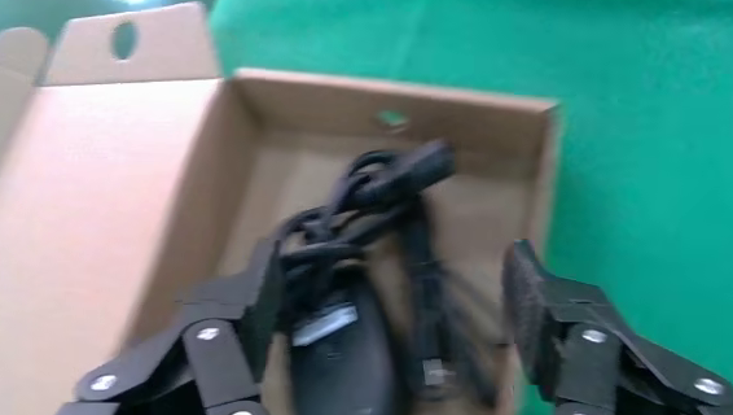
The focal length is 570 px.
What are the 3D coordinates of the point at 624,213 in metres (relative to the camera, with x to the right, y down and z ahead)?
(0.135, 0.003, 0.296)

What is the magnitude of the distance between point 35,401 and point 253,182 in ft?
0.550

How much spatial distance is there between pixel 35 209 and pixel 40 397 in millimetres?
119

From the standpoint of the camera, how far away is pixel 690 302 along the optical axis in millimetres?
273

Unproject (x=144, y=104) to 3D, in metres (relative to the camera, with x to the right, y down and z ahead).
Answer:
(-0.133, -0.061, 0.339)

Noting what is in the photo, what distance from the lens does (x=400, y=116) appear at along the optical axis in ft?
1.033

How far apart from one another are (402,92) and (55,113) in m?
0.236

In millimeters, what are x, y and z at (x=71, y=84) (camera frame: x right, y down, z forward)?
(-196, -81, 376)

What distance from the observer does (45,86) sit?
1.273 ft

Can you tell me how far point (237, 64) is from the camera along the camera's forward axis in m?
0.381

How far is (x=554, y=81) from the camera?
1.098ft

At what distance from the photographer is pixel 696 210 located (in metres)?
0.290

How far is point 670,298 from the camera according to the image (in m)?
0.276

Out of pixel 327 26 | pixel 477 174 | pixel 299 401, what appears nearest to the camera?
pixel 299 401

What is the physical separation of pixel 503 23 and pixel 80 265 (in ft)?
0.941

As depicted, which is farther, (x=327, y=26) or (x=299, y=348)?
(x=327, y=26)

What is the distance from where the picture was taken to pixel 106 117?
348mm

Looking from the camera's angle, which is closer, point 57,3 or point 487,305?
point 487,305

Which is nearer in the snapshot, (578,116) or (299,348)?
(299,348)

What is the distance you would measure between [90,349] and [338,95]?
0.187m

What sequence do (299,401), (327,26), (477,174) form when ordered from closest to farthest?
(299,401) → (477,174) → (327,26)

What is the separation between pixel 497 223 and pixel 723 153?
0.403 ft

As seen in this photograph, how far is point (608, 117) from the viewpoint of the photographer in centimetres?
31.9
